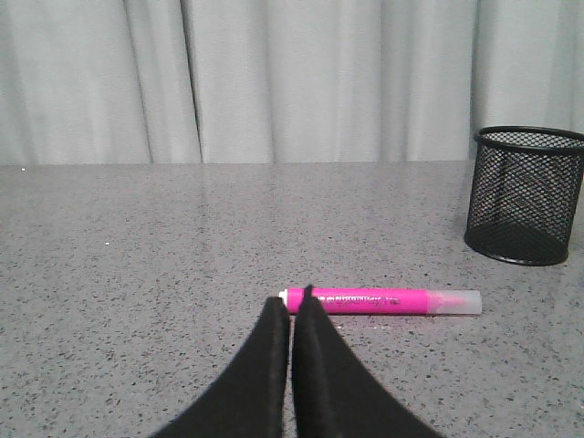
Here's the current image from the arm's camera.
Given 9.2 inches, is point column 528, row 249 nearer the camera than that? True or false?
false
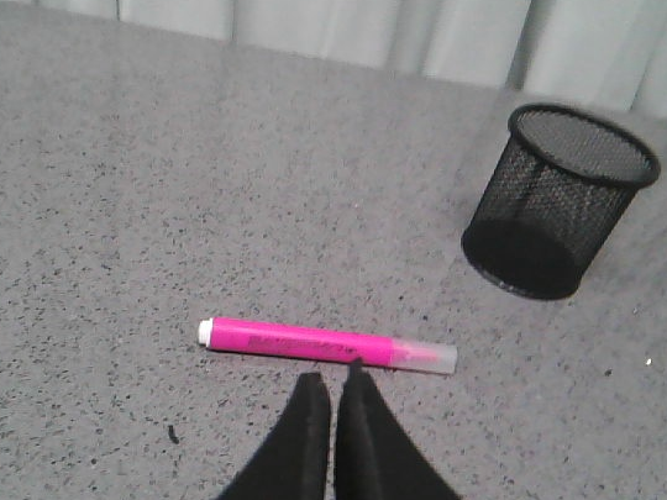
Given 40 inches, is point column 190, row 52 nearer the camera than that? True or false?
true
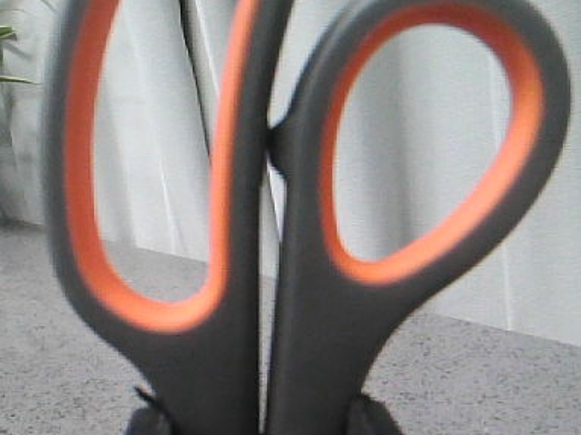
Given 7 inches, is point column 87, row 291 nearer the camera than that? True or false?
true
